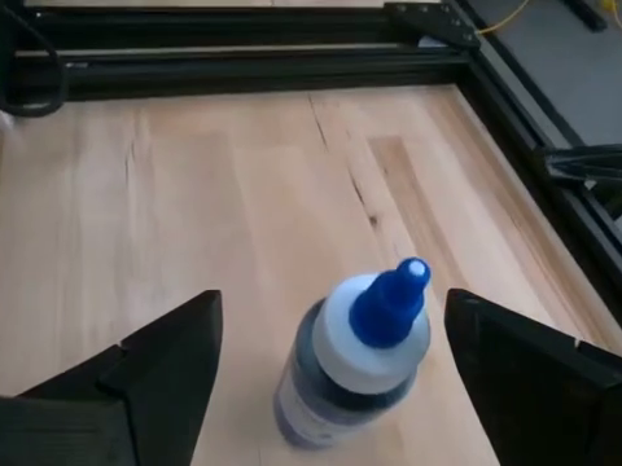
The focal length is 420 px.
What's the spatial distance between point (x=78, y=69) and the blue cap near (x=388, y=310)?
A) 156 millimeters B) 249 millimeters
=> B)
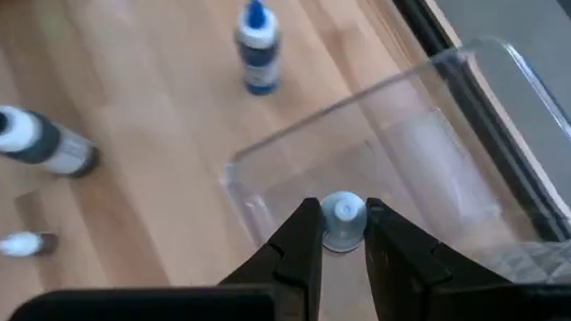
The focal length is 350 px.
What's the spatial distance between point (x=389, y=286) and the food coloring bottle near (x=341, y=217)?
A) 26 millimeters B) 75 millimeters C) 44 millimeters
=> A)
